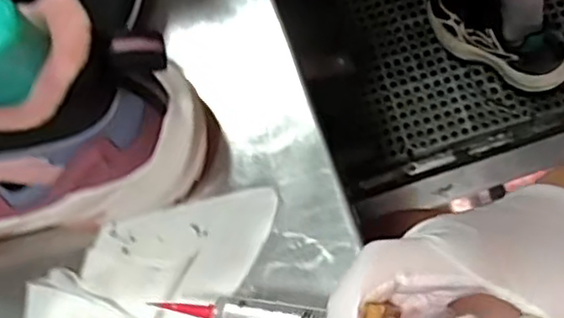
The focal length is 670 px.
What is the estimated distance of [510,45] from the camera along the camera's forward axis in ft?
3.281

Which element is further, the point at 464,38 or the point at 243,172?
the point at 464,38

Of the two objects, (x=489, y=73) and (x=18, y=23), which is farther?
(x=489, y=73)

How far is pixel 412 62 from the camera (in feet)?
3.825

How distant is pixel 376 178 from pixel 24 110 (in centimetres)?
92.4

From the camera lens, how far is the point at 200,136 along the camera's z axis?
353 mm

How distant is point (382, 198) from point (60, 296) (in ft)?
2.751

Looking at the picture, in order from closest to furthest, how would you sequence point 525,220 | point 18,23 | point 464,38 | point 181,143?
point 18,23, point 525,220, point 181,143, point 464,38

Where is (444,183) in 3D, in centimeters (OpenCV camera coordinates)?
(27.5, 4.2, 109.6)

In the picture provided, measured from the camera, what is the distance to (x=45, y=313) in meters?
0.351

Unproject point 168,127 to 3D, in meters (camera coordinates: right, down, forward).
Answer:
(-0.052, -0.015, 0.330)

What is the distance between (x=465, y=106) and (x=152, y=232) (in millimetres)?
858

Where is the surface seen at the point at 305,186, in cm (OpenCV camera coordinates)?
(1.4, 1.5, 35.5)

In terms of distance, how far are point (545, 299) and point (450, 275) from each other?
3.9 centimetres

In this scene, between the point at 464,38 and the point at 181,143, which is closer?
the point at 181,143

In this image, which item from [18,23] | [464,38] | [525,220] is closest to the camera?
[18,23]

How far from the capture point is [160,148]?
0.332m

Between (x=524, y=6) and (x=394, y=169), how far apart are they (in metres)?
0.352

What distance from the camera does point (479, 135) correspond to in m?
1.107

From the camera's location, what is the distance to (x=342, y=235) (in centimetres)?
34.6

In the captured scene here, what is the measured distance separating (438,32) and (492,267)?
922 millimetres

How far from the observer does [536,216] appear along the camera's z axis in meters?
0.283

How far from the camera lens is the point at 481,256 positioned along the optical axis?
0.853ft
